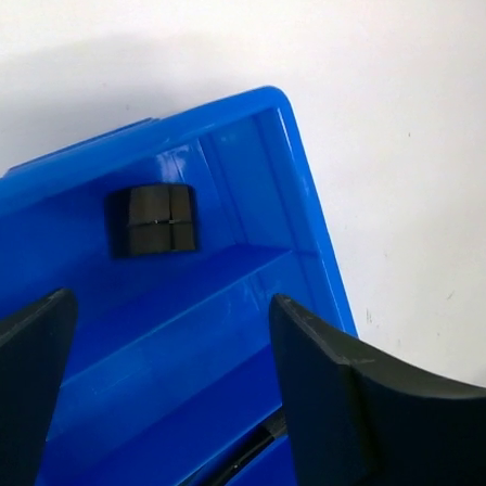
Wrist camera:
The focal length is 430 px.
Is the blue tray at pixel 170,380 less than 0.09 metres from the gripper's fingertips? Yes or no? No.
